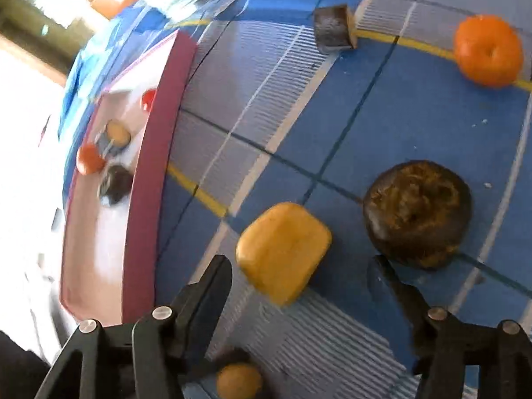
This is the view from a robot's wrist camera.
1. hey, quick one: if someone slid the yellow blocky fruit at (283,245) over to the pink-rimmed tray at (107,267), would it be getting closer to the camera or farther from it?
farther
2. If the pink-rimmed tray at (107,267) is the reference, is the dark brown round fruit at (418,206) farther from the camera or closer?
closer
3. The pink-rimmed tray at (107,267): which way does the dark brown round fruit at (418,206) have to move to get there, right or left?
left
4. To end up at the yellow blocky fruit at (283,245), should the dark brown round fruit at (418,206) be nudged left or right?
left
